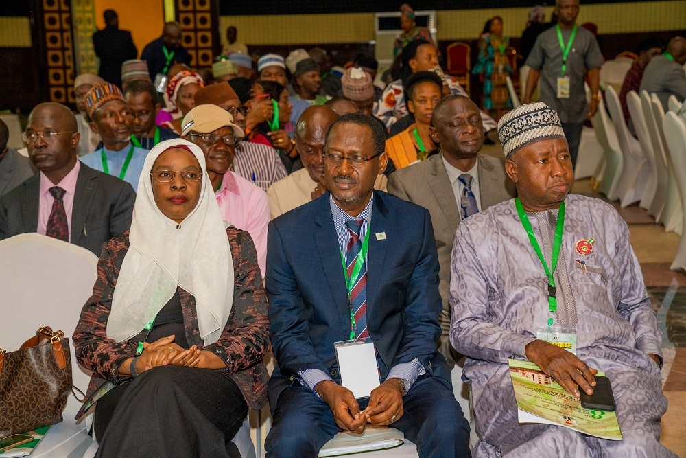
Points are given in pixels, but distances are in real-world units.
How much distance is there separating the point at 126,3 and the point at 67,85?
2.84 meters

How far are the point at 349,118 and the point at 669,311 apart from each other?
309 cm

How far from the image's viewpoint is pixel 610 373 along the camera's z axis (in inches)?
98.2

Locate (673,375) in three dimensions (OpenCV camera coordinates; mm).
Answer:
(1754, 776, 3990)

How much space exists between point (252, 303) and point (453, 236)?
112 centimetres

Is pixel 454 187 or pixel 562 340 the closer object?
pixel 562 340

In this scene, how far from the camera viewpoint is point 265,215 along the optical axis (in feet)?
12.0

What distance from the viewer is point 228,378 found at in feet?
8.75

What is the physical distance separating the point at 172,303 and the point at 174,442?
0.59 m

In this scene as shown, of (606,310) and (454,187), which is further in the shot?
(454,187)

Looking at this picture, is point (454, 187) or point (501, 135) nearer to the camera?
point (501, 135)

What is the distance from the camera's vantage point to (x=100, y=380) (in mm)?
2723

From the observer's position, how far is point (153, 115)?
5.12 m

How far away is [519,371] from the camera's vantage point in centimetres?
242

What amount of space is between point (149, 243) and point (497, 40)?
11636 millimetres

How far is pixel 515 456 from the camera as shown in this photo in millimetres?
2328

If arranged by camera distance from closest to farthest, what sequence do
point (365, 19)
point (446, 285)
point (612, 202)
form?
point (446, 285) → point (612, 202) → point (365, 19)

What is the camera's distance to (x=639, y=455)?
87.6 inches

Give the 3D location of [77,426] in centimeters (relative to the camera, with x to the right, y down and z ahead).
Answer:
(-98, 73, 278)

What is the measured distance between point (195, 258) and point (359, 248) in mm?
607

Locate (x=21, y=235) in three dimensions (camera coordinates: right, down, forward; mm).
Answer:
(-1249, 27, 2922)

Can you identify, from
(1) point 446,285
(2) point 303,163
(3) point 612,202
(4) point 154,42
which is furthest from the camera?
(4) point 154,42

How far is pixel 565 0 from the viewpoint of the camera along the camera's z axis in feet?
23.2
